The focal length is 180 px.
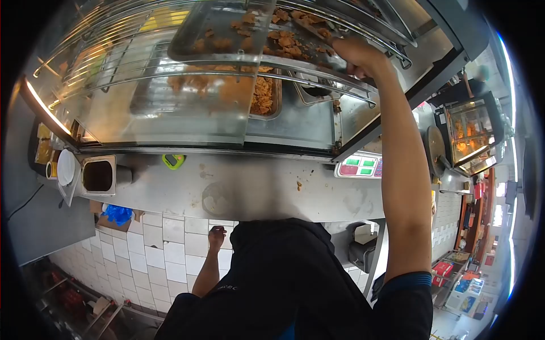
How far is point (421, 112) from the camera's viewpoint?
0.770 metres

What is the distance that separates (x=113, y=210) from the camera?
757 mm

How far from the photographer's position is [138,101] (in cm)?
33.2

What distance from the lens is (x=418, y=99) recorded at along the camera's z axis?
19.3 centimetres

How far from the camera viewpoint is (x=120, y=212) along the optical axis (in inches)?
31.60

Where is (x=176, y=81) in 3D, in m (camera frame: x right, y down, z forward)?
(-0.246, -0.249, 0.364)

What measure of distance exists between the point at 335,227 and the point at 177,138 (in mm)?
1283

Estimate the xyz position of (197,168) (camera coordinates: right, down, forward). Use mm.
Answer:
(-222, -22, 509)

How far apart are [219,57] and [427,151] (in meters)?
1.167

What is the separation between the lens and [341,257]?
50.45 inches

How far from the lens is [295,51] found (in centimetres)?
25.5

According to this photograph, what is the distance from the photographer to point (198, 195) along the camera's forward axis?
506 millimetres

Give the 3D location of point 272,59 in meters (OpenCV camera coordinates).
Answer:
(0.004, -0.164, 0.207)

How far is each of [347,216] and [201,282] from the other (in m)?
0.561

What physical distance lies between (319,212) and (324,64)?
46.9 cm

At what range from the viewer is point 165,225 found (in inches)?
44.60
